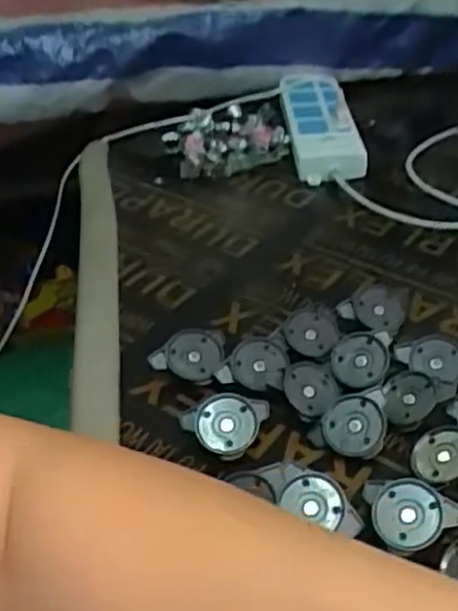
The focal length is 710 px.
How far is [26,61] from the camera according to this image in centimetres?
85.5

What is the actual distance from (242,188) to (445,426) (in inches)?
16.10

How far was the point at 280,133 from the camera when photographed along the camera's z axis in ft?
2.820

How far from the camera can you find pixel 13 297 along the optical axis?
1.378 meters

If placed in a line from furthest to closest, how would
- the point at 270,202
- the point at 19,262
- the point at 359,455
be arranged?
1. the point at 19,262
2. the point at 270,202
3. the point at 359,455

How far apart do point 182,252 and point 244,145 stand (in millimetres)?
194

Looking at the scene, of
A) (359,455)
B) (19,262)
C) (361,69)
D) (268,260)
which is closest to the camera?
(359,455)

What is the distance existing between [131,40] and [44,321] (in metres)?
0.678

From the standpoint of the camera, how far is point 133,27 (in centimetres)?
83.7

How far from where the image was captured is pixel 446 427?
18.72 inches

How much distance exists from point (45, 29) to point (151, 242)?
30.9cm

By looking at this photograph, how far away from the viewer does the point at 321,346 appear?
55.7cm

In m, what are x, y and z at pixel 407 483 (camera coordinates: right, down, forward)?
(0.111, 0.111, 0.431)

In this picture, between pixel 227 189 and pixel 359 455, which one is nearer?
pixel 359 455

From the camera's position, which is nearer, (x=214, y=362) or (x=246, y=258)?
(x=214, y=362)

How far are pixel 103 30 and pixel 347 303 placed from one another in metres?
0.474

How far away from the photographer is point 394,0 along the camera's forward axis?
2.928 ft

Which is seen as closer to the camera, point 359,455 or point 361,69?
point 359,455

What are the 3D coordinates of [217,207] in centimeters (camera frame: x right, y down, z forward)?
(-1.1, -10.5, 78.0)

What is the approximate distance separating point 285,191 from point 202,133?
0.453 ft

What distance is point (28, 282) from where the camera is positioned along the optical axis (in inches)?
53.35

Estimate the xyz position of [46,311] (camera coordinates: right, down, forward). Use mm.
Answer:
(-338, 13, 1371)

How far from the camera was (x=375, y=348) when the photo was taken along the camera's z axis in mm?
534
